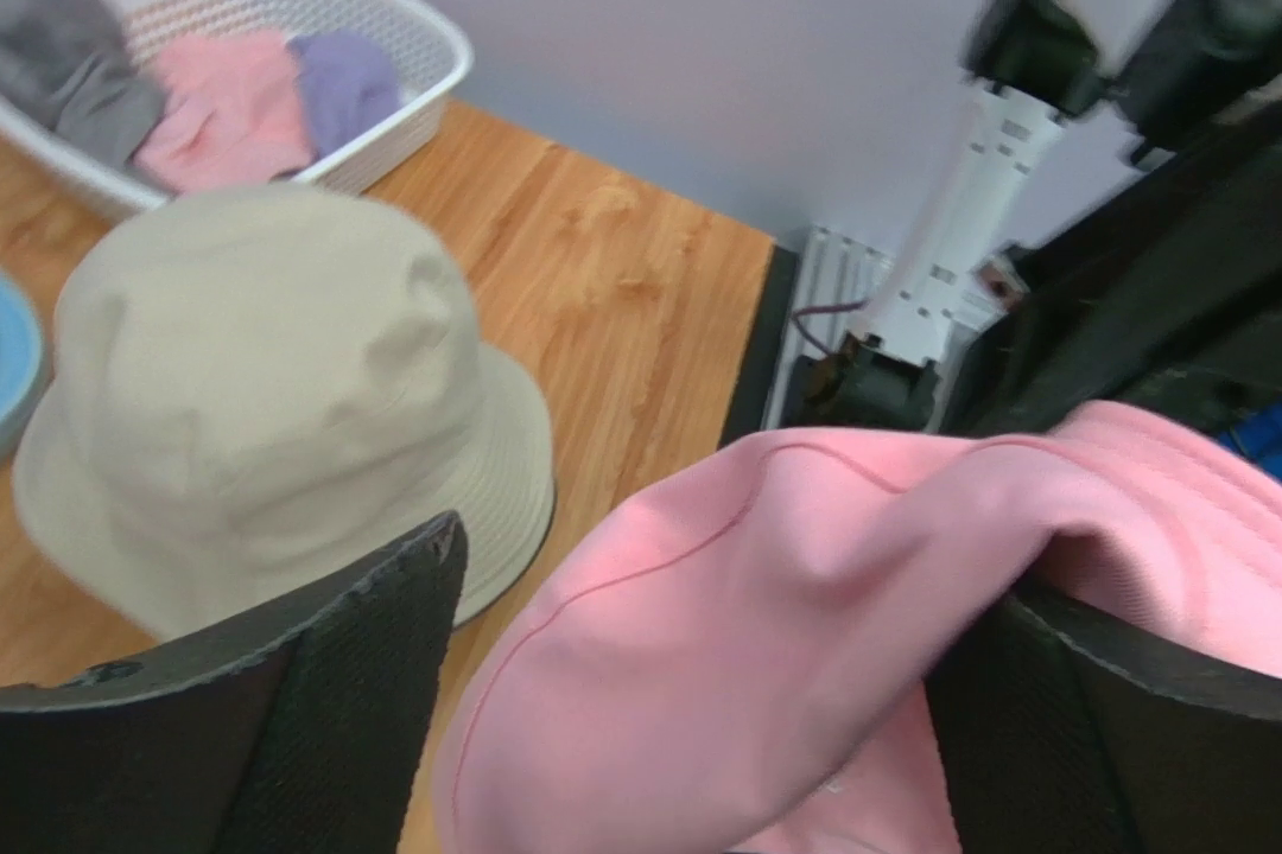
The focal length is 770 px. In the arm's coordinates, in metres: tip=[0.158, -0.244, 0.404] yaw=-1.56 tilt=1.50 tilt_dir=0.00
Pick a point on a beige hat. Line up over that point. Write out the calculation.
Beige hat: pixel (286, 410)
Where the gripper would land: (504, 836)
Error right in the picture: about -0.125 m
Error up in the picture: about 0.113 m
Picture right, in the arm's axes = (cos(yaw), sin(yaw)) = (cos(-1.56), sin(-1.56)) = (0.011, -1.000)
Picture up, in the arm's axes = (-sin(yaw), cos(yaw)) = (1.000, 0.011)
Move = error right * picture right + error up * picture up = -0.125 * (0.011, -1.000) + 0.113 * (1.000, 0.011) = (0.112, 0.126) m
New position = tip + move = (0.158, -0.244) + (0.112, 0.126) = (0.270, -0.118) m
Length of the move = sqrt(0.112^2 + 0.126^2) = 0.169 m
Lined up before moving (within 0.02 m)? 0.169 >= 0.02, so no
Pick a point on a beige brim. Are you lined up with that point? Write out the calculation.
Beige brim: pixel (138, 577)
Where the gripper would land: (504, 836)
Error right in the picture: about -0.203 m
Error up in the picture: about 0.087 m
Picture right, in the arm's axes = (cos(yaw), sin(yaw)) = (cos(-1.56), sin(-1.56)) = (0.011, -1.000)
Picture up, in the arm's axes = (-sin(yaw), cos(yaw)) = (1.000, 0.011)
Move = error right * picture right + error up * picture up = -0.203 * (0.011, -1.000) + 0.087 * (1.000, 0.011) = (0.085, 0.204) m
New position = tip + move = (0.158, -0.244) + (0.085, 0.204) = (0.243, -0.040) m
Length of the move = sqrt(0.085^2 + 0.204^2) = 0.221 m
Lined up (within 0.02 m)? 0.221 >= 0.02, so no
